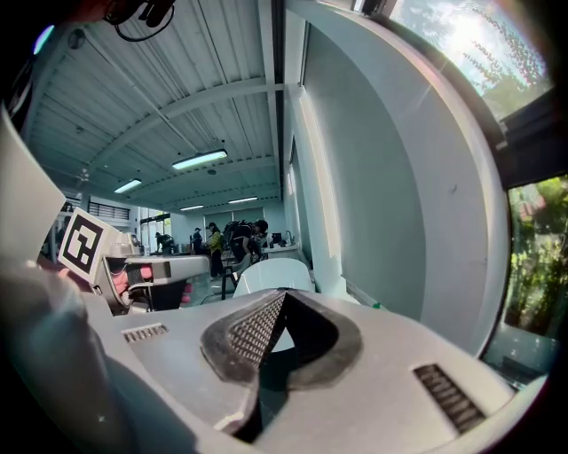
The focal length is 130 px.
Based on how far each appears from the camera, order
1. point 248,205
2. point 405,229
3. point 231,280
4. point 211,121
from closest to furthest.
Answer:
point 405,229, point 231,280, point 211,121, point 248,205

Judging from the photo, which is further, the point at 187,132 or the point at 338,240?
the point at 187,132

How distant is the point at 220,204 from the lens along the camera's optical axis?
416.0 cm

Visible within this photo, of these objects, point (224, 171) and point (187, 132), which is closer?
point (187, 132)

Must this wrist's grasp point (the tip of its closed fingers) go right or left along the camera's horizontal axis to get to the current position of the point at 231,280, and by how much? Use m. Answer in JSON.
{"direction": "left", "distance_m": 0.610}

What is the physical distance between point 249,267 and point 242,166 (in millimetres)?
2500

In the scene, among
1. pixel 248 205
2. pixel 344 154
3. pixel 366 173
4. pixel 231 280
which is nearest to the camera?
pixel 366 173

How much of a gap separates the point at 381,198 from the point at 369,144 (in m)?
0.225

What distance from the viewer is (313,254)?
1.071 meters

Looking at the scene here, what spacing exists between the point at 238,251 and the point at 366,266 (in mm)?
1847

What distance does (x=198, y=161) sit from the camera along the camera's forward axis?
214.3 centimetres

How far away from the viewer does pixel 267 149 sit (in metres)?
2.677

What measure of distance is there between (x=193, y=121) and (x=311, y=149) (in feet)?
6.536

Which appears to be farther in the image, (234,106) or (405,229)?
(234,106)

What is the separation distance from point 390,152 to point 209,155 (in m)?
2.602

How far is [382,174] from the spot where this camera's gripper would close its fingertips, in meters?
0.531

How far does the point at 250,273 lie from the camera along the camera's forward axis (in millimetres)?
1365

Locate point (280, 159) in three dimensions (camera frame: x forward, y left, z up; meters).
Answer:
(2.907, 0.106, 1.506)

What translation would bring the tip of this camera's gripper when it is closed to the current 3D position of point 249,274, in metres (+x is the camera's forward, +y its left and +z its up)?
(1.245, 0.370, -0.475)

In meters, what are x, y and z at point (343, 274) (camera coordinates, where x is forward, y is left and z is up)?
(0.888, -0.411, -0.357)

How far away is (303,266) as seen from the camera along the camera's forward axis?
4.588ft

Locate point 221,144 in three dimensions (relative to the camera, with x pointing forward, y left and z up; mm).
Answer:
(2229, 1236, 1559)

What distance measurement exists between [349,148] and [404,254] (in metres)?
0.548

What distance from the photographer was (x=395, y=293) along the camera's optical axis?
15.17 inches

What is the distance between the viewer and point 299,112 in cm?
101.0

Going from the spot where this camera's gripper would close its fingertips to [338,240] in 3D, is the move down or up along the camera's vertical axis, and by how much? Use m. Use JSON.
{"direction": "down", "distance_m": 0.062}

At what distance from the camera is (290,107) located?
1.088 m
